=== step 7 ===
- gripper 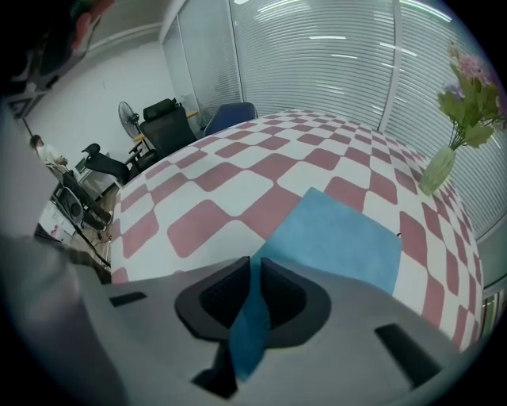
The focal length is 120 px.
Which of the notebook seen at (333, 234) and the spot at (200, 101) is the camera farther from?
the spot at (200, 101)
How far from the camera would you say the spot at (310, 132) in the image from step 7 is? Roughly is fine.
344 mm
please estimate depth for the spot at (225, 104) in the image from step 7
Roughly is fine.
655 mm
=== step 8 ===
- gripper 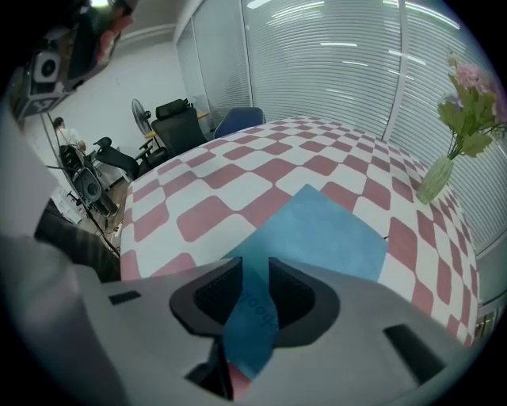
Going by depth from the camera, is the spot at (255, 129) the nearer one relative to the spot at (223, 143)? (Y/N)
N
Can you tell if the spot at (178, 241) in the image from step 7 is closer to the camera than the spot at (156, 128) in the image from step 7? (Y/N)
Y
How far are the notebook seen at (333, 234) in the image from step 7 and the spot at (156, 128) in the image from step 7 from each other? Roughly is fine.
1628 mm
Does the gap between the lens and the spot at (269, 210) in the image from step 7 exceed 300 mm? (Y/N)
N
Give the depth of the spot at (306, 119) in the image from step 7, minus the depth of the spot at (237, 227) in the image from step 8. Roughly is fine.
284 mm
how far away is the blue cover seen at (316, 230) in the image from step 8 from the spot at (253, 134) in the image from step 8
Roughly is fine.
428 mm
